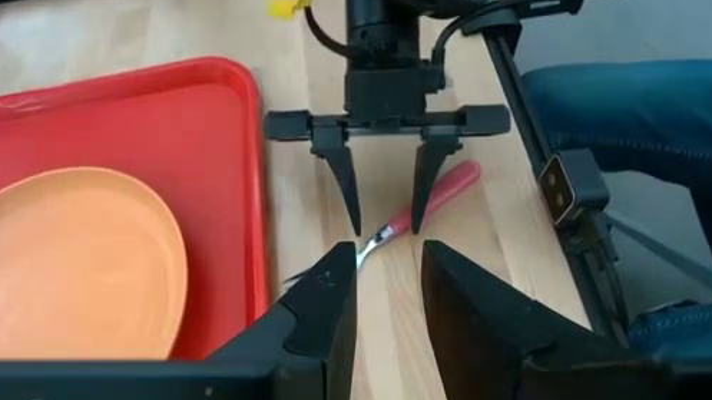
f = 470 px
real distance the spot at (265, 86) to the spot at (159, 102):
4 inches.
the spot at (159, 102) camera range:
19 inches.
camera range to the spot at (265, 86):
19 inches.
the spot at (523, 179) distance from lens:
16 inches.
camera-nearest of the spot at (588, 341) and the spot at (314, 221):
The spot at (588, 341).
depth to the spot at (245, 218):
16 inches.
straight-line distance the spot at (489, 154) to the spot at (314, 221):
6 inches.
